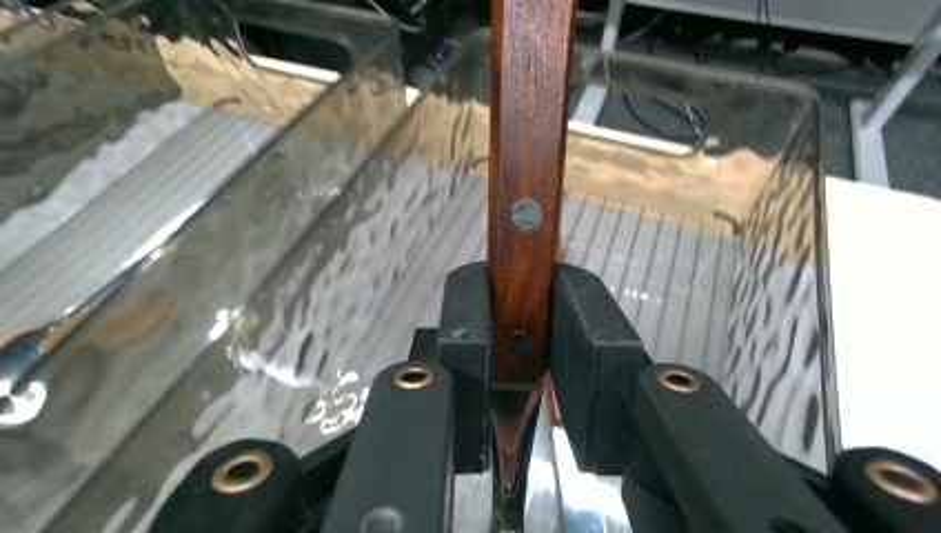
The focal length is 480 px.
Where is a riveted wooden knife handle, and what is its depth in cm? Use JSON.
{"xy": [533, 23], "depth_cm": 7.6}
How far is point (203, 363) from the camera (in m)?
0.125
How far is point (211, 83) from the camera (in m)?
0.322
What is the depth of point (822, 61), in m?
1.566
